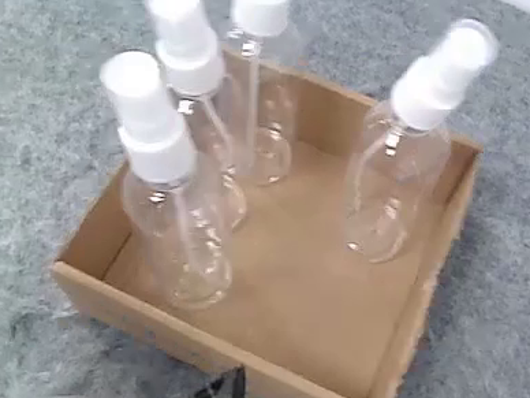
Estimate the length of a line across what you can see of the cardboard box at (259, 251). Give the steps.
Real span ≈ 16.1 cm
Edge pixels: (206, 370), (335, 85)
Apparent span = √((335 - 206)² + (370 - 85)²) = 313 px
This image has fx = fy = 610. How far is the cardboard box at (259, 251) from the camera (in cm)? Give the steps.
Distance = focal length · real span / apparent span = 610 · 16.1 / 313 = 31.4 cm
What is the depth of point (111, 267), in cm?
32.3
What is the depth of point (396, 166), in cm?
26.9
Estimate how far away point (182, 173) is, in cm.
21.7
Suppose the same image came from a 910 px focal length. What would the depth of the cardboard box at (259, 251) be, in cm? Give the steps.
Distance = focal length · real span / apparent span = 910 · 16.1 / 313 = 46.8 cm
